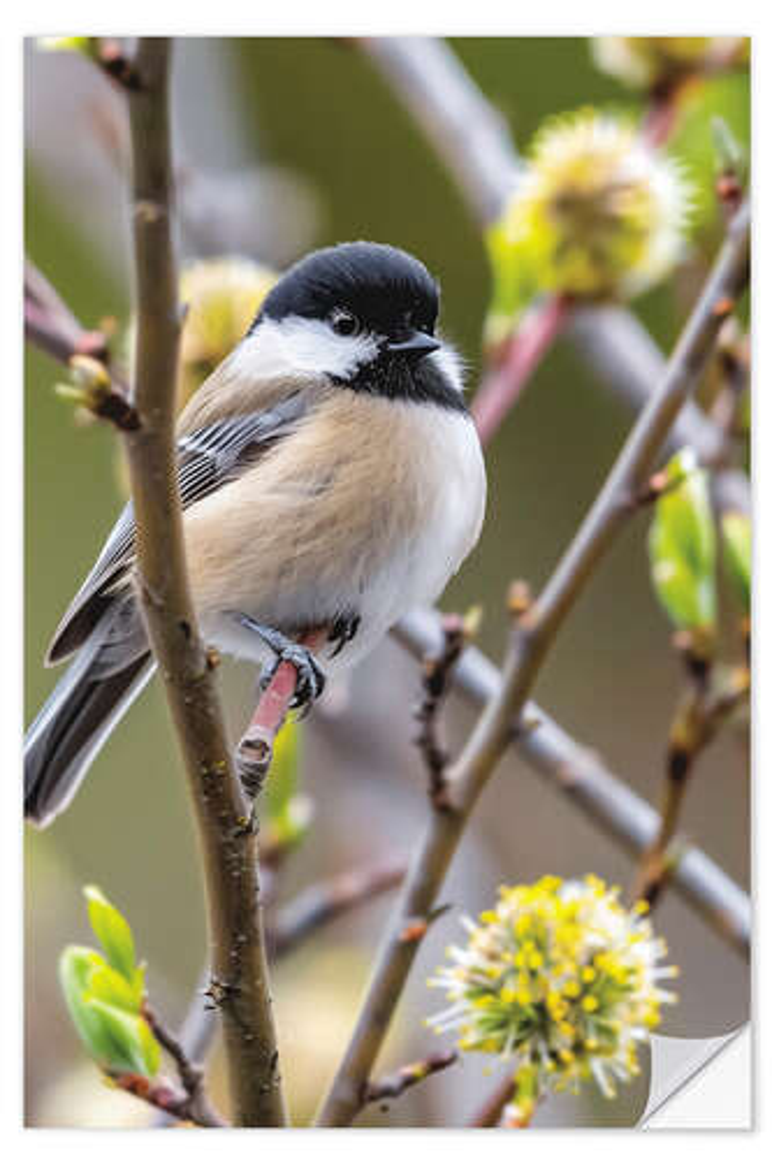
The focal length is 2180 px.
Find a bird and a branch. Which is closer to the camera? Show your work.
Bird: at (290, 502), depth ≈ 39.8 cm
Branch: at (181, 622), depth ≈ 32.8 cm
Comparison: 32.8 < 39.8
Answer: branch
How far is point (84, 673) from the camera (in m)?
0.42
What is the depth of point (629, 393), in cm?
46.8
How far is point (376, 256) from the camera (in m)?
0.41
